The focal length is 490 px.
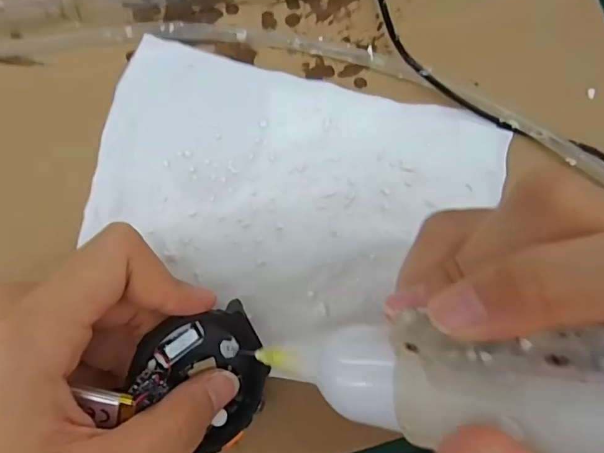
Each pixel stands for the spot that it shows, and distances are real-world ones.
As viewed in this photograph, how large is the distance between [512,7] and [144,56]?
0.573ft

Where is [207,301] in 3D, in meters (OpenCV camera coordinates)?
(-0.033, 0.025, 0.164)

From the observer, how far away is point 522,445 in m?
0.106

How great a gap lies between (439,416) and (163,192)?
0.130 metres

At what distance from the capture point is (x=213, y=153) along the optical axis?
0.199 m

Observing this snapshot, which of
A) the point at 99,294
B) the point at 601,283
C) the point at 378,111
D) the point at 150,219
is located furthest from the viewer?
the point at 378,111

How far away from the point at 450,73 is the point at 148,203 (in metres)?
0.149

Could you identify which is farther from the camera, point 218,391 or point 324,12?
point 324,12

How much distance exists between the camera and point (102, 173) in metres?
0.189

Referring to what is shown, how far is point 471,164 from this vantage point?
0.220 m

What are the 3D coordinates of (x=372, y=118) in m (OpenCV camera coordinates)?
(0.029, -0.047, 0.212)

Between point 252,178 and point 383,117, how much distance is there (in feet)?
0.206

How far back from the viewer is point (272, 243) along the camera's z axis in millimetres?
201

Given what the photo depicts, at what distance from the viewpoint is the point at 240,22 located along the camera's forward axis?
0.211m

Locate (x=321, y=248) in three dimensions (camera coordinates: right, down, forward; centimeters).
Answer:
(0.7, 0.9, 20.4)

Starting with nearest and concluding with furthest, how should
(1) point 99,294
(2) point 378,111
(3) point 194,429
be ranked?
(1) point 99,294 → (3) point 194,429 → (2) point 378,111

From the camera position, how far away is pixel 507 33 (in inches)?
9.47

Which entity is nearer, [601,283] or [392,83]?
[601,283]

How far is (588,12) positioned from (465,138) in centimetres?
9.7

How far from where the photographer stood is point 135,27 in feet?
0.638

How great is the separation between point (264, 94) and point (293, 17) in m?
0.041

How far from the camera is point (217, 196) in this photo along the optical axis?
0.198m
